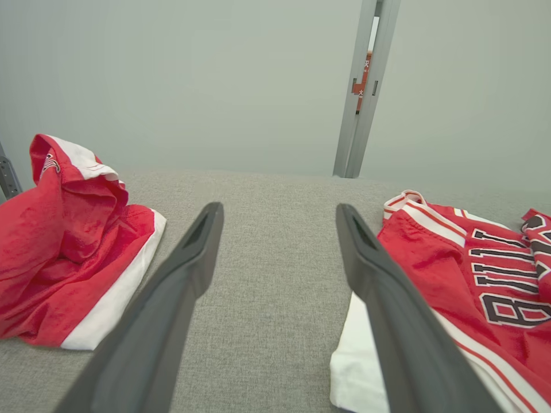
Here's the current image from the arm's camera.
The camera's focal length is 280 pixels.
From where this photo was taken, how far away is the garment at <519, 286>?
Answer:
Approximately 241 millimeters.
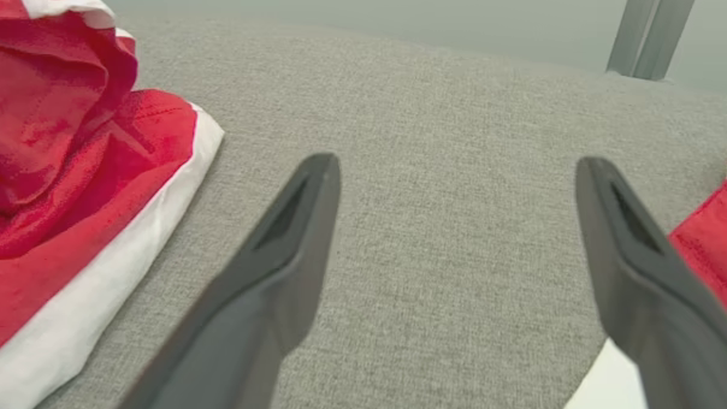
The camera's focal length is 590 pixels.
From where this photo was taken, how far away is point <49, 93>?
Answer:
Approximately 236 millimeters.
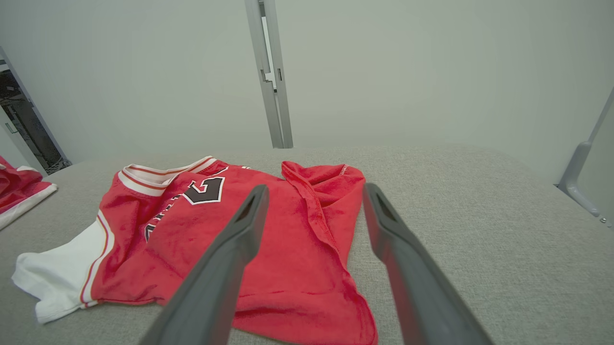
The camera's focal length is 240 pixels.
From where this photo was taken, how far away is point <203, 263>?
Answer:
Approximately 68 millimeters.
